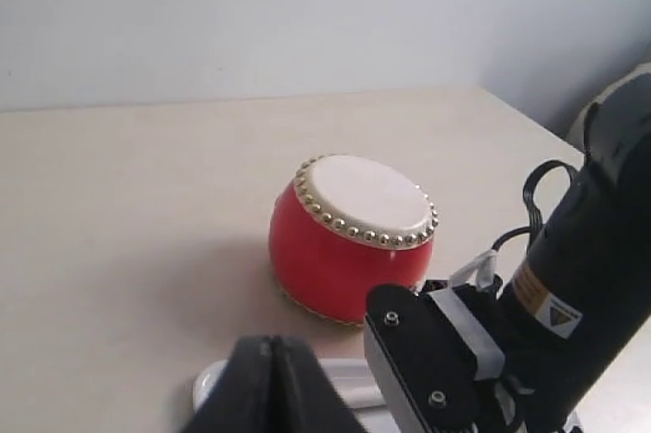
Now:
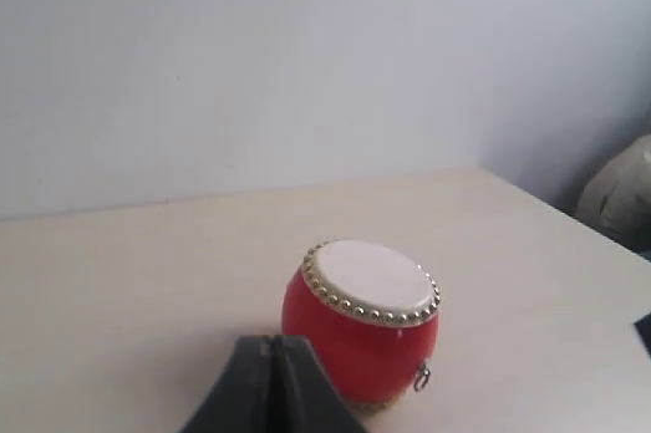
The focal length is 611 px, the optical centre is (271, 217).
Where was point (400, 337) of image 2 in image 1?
[393, 259]
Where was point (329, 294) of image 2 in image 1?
[322, 211]
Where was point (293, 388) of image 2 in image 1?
on the gripper
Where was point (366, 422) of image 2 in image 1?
[351, 341]
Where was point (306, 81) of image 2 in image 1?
out of view
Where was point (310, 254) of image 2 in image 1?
[304, 168]
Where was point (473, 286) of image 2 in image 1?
[464, 209]
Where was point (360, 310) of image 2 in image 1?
[354, 230]
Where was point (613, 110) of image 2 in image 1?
[619, 32]
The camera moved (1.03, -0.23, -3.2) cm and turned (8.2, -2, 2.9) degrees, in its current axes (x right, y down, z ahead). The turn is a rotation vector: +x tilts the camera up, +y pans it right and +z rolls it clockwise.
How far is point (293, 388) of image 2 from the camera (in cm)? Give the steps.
In image 1: it moves with the camera, so can't triangulate
Depth ≈ 9.3 cm
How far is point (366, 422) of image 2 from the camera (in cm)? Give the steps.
In image 1: (351, 341)
Lens distortion: small
Corrected for the turn = (351, 341) rotated by (-8.2, 2, -2.9) degrees = (385, 431)
Disparity in x = 385 − 366 = 19 px
Pixels from centre = 385 − 271 = 114 px
Depth = (focal length × move right − pixels from centre × move ahead) ÷ disparity = (611 × 1.03 − 114 × (-3.2)) ÷ 19 = (629.33 − (-364.8)) ÷ 19 = 994.13 ÷ 19 = 52.3 cm
